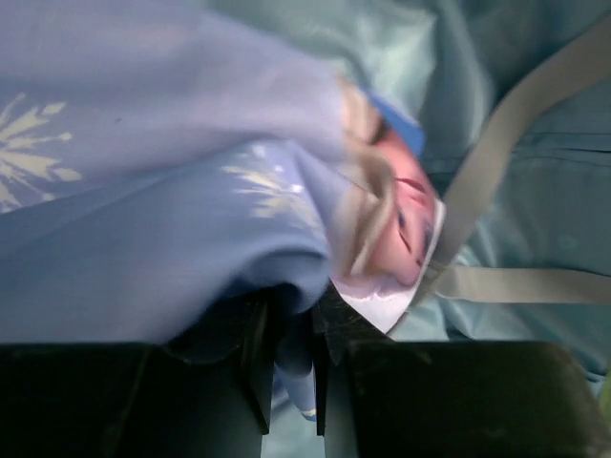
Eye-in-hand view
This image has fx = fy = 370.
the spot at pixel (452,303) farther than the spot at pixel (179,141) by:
121 mm
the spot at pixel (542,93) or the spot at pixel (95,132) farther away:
The spot at pixel (542,93)
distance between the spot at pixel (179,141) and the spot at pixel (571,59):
181 mm
